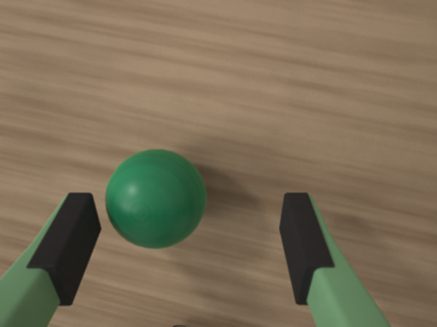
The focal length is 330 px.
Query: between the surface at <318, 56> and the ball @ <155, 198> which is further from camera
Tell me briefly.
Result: The farther one is the surface at <318, 56>.
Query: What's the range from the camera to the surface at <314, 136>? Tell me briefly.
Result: That's 15.3cm.
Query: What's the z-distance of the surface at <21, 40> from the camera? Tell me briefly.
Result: Looks like 16.2cm.
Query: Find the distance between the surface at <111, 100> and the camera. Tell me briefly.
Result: I'd estimate 16.2cm.
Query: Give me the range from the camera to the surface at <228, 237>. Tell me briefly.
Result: It's 16.6cm away.
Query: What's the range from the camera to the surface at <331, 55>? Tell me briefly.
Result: I'd estimate 14.7cm.
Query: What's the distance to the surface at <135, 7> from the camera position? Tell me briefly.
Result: Maybe 15.3cm.
